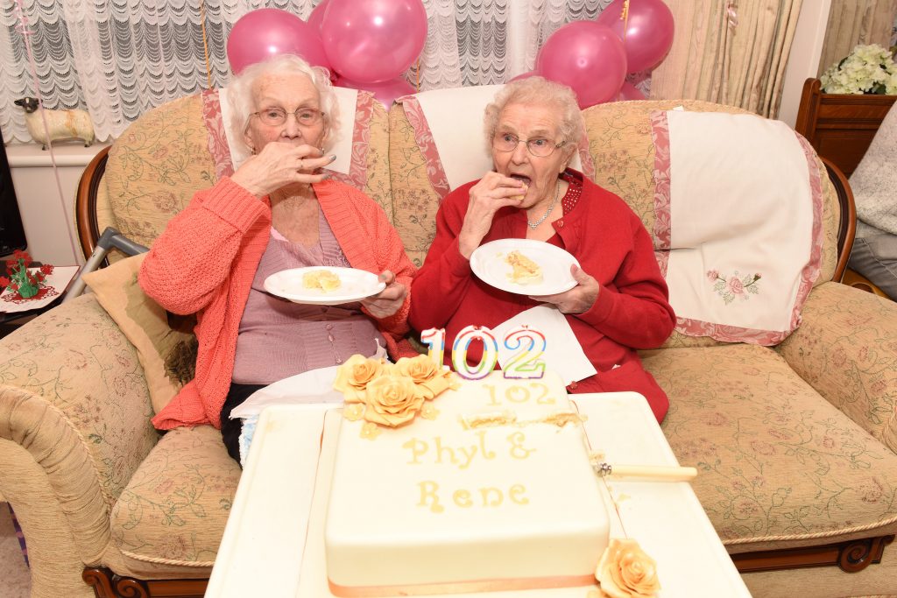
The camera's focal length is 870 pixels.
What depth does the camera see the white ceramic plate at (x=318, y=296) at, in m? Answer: Estimated at 1.54 meters.
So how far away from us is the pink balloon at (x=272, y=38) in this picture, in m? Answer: 2.11 meters from the camera.
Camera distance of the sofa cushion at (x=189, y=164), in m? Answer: The sofa cushion at (x=189, y=164) sits about 1.91 meters away.
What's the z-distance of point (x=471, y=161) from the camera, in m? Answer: Maybe 1.97 meters.
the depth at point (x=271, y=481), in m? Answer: Somewhere near 1.32 meters.
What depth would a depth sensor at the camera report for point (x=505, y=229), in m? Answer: 1.86 meters from the camera.
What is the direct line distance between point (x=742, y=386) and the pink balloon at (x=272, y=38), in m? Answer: They're about 1.35 meters apart.
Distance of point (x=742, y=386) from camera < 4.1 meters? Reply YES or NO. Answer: YES
